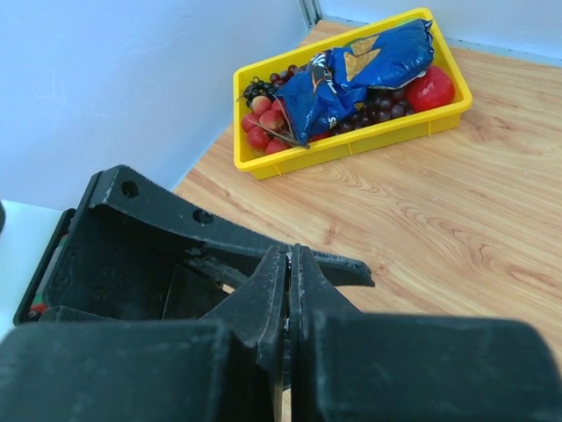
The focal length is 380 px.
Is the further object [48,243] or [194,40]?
[194,40]

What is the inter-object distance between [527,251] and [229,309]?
499 mm

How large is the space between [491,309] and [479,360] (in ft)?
1.613

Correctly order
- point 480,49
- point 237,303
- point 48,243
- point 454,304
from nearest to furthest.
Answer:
point 237,303
point 48,243
point 454,304
point 480,49

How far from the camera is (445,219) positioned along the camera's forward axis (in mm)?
521

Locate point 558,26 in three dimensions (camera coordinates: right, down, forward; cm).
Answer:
(42.3, -28.0, 55.8)

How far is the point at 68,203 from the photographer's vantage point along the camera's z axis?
2.101 feet

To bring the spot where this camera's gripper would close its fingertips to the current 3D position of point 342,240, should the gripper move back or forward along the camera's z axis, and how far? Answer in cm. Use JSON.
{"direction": "forward", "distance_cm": 40.8}

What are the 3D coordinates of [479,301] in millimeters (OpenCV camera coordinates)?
(243, 112, 457)

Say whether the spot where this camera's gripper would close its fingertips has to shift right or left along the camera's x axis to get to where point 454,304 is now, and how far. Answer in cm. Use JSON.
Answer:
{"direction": "right", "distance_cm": 22.0}

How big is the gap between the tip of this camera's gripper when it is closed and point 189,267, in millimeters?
52

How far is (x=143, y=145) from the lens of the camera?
697mm

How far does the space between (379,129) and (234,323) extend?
0.524 meters

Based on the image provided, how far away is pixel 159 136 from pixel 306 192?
0.308 meters

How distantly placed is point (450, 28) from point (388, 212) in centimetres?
38.8

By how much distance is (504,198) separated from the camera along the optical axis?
507mm

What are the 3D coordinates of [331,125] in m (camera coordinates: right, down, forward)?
(0.078, -0.132, 0.579)

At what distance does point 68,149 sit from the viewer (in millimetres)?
603

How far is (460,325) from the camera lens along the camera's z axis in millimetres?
34

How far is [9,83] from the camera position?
0.510 meters

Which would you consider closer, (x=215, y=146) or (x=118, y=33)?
(x=118, y=33)

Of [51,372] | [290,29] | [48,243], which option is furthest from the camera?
[290,29]

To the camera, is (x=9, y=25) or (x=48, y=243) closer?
(x=48, y=243)

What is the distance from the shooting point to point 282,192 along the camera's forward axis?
0.637 metres

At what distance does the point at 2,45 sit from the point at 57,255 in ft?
1.643

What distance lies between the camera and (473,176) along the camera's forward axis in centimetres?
53.8

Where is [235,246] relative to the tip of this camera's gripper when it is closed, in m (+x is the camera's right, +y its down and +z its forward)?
(-0.016, -0.002, 0.013)
